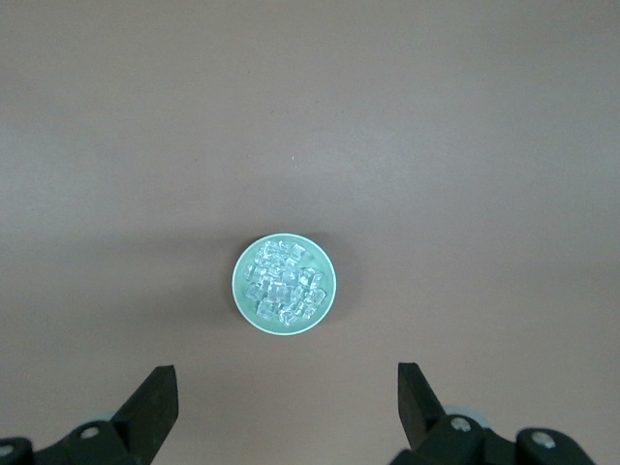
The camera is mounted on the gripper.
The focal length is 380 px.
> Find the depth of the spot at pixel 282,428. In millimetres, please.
560 millimeters, roughly.
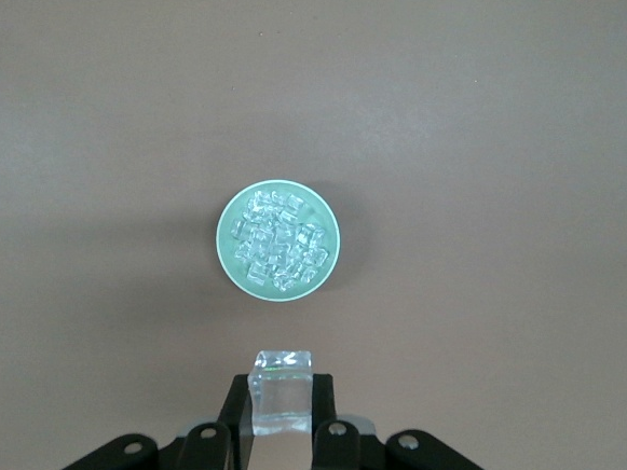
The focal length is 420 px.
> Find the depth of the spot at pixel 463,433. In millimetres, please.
551 millimeters, roughly.
